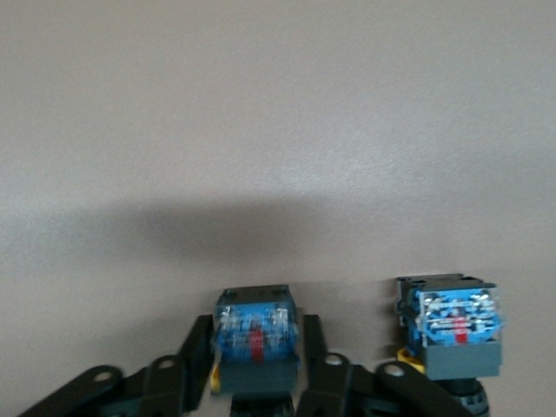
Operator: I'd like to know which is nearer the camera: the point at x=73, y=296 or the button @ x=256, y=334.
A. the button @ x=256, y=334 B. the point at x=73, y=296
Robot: A
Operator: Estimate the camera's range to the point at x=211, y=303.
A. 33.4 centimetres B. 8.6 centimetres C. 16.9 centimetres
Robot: C
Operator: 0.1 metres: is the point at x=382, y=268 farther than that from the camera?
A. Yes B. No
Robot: A
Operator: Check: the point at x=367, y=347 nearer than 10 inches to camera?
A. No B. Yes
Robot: B
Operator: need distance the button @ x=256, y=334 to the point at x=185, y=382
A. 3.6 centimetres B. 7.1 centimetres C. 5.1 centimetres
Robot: A
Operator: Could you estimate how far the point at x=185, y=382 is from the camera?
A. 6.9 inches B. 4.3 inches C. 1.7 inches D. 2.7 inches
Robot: B
